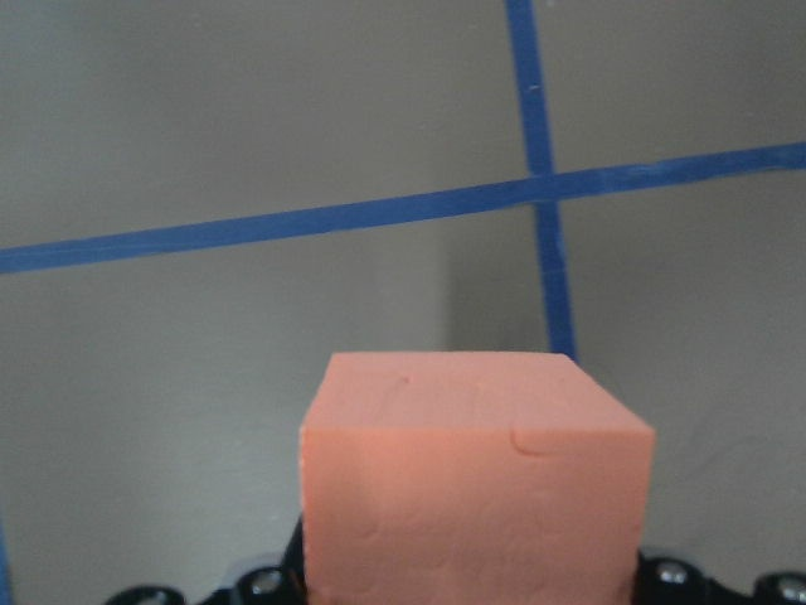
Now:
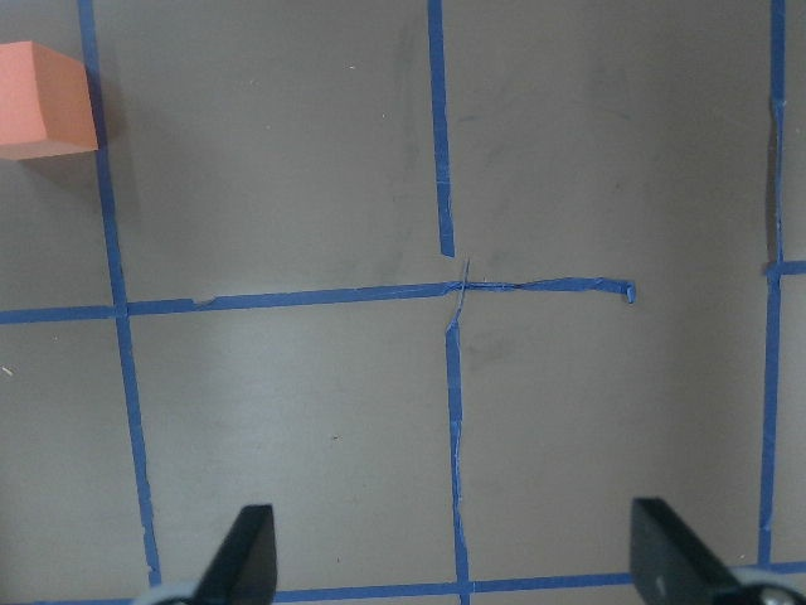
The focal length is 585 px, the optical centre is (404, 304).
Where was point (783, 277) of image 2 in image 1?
out of view
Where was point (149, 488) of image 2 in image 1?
out of view
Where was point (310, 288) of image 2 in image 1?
out of view
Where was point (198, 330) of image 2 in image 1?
out of view
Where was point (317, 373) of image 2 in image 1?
out of view
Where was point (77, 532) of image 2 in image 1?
out of view
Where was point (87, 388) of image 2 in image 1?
out of view
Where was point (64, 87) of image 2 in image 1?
out of view
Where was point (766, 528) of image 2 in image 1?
out of view
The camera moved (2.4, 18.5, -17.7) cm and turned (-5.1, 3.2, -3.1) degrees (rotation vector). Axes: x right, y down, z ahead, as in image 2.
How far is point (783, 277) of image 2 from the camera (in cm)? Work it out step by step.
Match in image 1: out of view, so can't triangulate
Depth ~ 42.6 cm
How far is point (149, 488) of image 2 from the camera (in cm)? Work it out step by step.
Match in image 1: out of view, so can't triangulate
Depth ~ 45.5 cm
